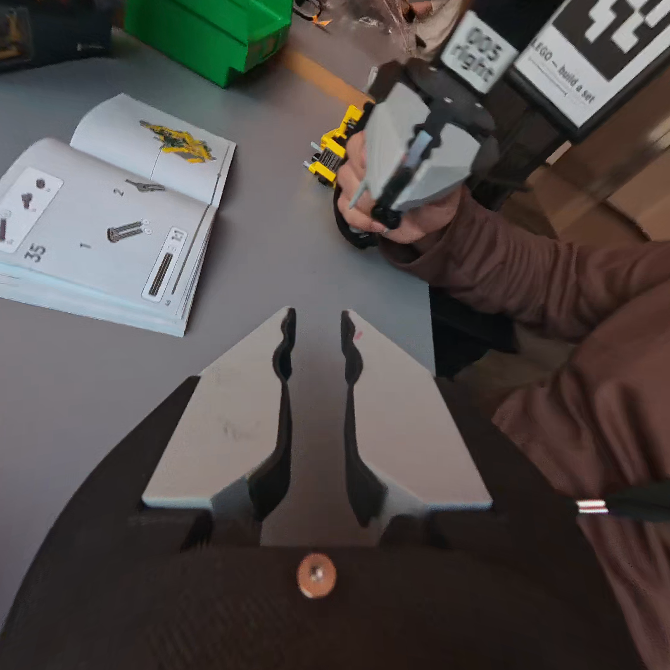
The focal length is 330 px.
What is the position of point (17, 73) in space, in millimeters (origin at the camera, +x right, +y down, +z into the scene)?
(-241, -198, 247)

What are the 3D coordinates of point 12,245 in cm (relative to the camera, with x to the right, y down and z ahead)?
(-15.9, -4.4, 15.7)

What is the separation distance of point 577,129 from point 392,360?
85.8cm

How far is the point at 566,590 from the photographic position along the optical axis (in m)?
0.052

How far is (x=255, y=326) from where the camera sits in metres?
0.214

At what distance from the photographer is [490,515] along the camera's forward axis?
2.44 inches

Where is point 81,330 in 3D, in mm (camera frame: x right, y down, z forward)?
(-128, -2, 162)

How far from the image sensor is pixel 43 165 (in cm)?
18.0

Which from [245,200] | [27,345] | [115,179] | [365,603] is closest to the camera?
[365,603]

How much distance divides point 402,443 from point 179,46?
48.0cm

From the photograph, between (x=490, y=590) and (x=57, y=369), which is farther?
(x=57, y=369)

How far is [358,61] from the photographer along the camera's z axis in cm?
64.5

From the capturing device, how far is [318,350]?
226 millimetres

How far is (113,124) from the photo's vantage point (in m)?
0.243

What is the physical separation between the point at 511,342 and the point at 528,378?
1541 millimetres

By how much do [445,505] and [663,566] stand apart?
243 mm

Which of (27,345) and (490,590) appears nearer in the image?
(490,590)

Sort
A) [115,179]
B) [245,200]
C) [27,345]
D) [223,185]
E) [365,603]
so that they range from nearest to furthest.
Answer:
[365,603] → [27,345] → [115,179] → [223,185] → [245,200]

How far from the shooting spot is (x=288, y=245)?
277 mm

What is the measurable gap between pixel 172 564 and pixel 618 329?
38.3cm

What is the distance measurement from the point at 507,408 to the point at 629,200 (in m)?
5.909

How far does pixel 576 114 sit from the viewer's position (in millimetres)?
679
